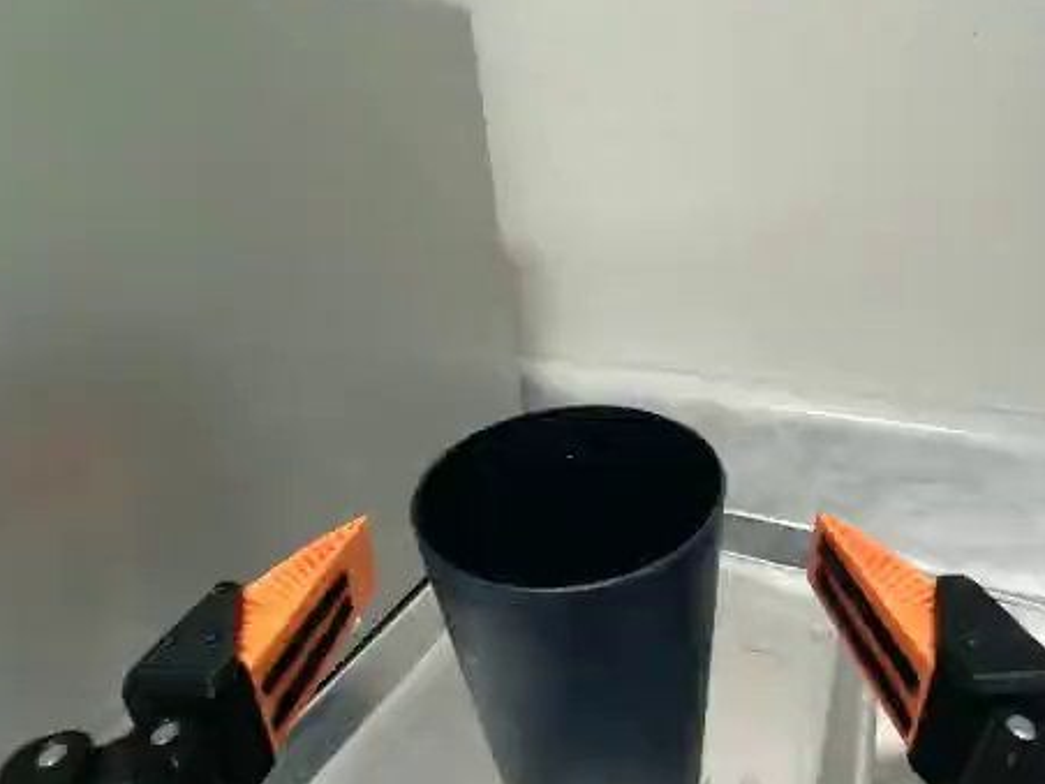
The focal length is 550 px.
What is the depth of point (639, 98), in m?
0.34
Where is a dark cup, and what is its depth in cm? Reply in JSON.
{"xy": [569, 523], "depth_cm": 20.5}
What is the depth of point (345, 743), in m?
0.27
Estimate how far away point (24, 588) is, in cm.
15.9
